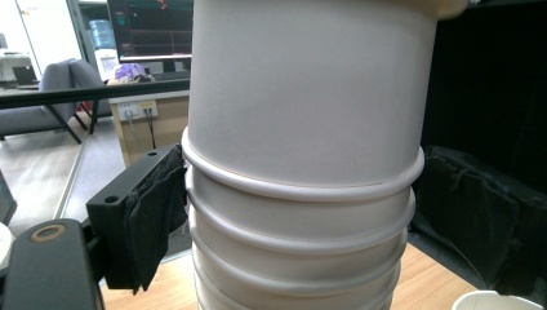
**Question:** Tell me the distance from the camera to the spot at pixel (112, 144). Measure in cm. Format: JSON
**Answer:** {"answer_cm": 273}

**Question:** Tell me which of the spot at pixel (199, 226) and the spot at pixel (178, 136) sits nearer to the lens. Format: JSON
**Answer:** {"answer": "spot at pixel (199, 226)"}

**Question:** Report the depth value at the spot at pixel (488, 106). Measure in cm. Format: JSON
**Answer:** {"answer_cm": 89}

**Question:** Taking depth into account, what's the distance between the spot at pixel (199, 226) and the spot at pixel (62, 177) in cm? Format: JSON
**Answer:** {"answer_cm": 253}

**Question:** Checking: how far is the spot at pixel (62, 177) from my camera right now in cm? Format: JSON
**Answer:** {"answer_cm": 208}

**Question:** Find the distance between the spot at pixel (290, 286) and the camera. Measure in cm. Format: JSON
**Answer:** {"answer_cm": 7}

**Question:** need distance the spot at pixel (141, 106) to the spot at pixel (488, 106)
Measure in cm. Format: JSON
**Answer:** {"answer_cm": 138}

